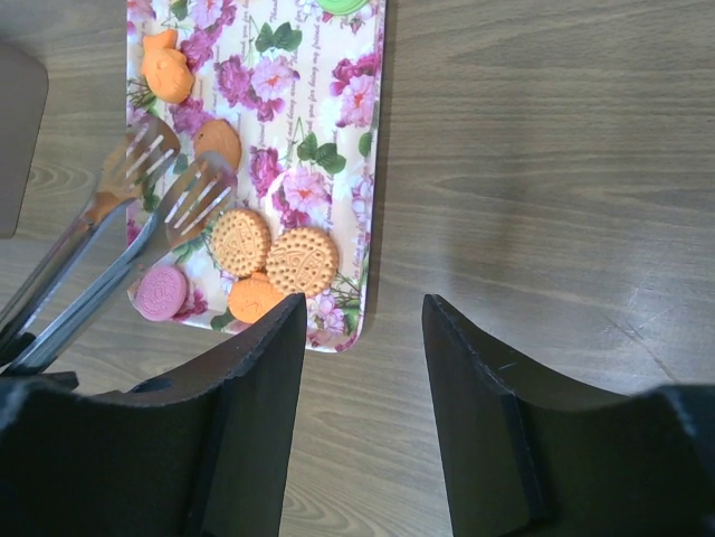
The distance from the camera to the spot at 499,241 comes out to twenty-five centimetres.
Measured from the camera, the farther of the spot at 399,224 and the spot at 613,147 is the spot at 399,224.
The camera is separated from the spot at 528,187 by twenty-four centimetres.
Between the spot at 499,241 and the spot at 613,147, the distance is eight centimetres.
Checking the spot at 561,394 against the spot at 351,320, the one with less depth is the spot at 561,394.
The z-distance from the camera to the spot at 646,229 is twenty-two centimetres.
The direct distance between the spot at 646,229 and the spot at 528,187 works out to six centimetres.
